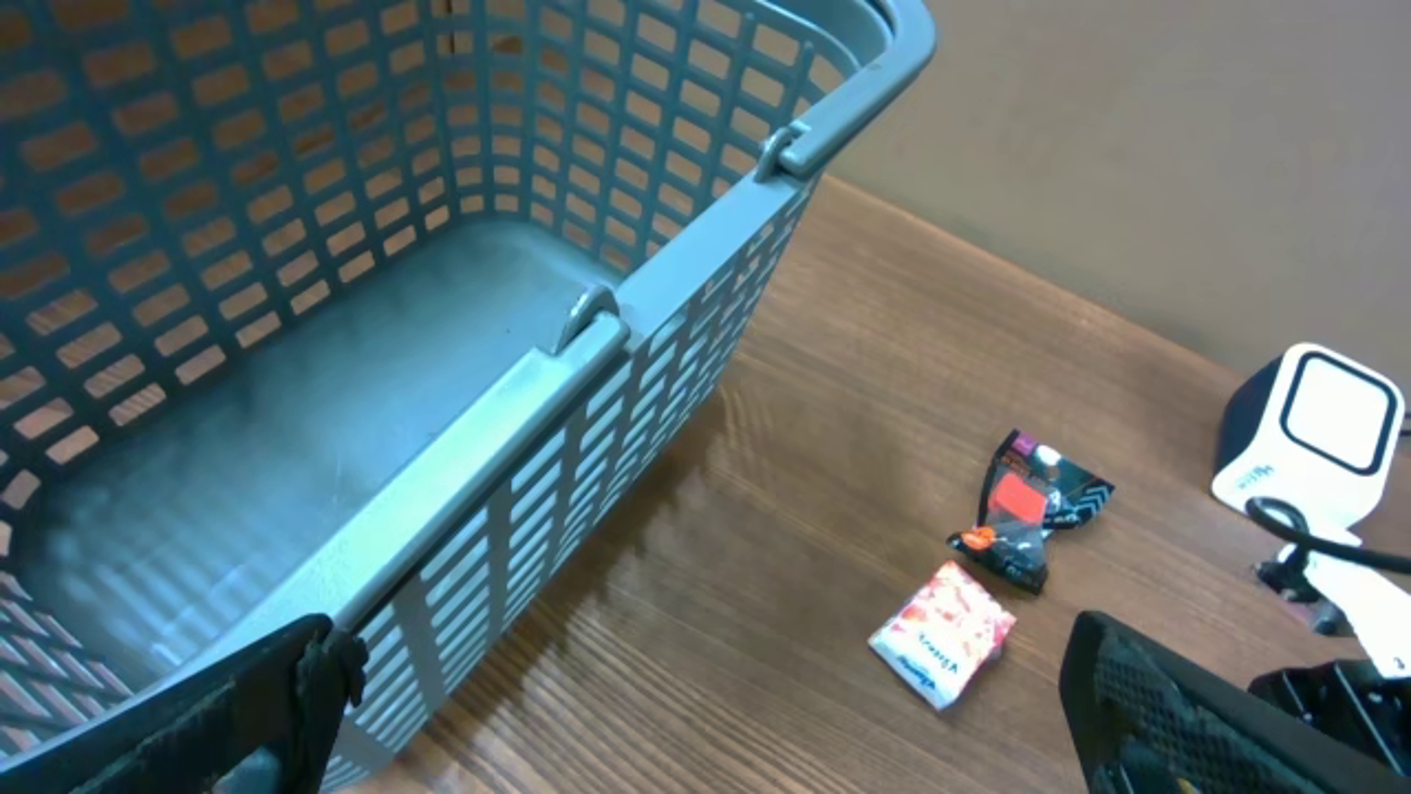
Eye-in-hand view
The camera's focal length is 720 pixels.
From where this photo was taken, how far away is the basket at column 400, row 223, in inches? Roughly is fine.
19 in
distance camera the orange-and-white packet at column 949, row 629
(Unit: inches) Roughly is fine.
16 in
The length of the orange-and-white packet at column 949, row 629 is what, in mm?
72 mm
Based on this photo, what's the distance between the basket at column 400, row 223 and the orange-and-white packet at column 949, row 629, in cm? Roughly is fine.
43 cm
